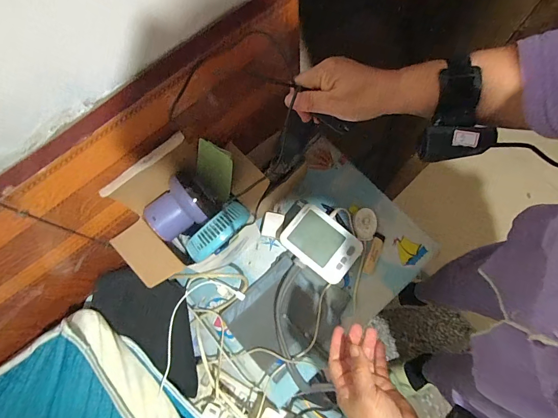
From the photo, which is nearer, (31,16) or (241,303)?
(31,16)

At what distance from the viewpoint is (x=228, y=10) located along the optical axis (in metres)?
0.36

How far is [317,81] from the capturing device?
1.154 ft

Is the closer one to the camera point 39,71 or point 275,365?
point 39,71

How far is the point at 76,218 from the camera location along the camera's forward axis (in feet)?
1.42

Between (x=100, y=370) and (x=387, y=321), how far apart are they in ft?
2.96

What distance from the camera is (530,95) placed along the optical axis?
302mm

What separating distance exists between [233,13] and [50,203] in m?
0.30

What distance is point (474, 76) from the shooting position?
31.2cm

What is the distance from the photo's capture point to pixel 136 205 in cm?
48.3

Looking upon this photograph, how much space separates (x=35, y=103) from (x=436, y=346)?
1228mm

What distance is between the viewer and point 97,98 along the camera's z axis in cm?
33.3

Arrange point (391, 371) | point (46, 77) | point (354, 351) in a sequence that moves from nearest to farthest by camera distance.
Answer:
point (46, 77), point (354, 351), point (391, 371)

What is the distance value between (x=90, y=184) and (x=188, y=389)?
394 mm

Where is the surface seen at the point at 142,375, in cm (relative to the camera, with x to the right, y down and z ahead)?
(-23.1, 28.1, 56.2)

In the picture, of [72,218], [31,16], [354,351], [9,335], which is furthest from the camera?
[9,335]

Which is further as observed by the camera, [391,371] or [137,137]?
[391,371]

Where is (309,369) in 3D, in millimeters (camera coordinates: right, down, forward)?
(52, 277, 574)

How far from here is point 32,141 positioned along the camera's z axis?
0.32 m

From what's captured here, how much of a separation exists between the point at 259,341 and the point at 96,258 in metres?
0.30

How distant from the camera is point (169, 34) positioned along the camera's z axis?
13.13 inches

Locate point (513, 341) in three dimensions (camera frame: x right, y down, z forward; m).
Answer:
(0.327, 0.185, 0.464)

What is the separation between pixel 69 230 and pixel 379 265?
507 mm
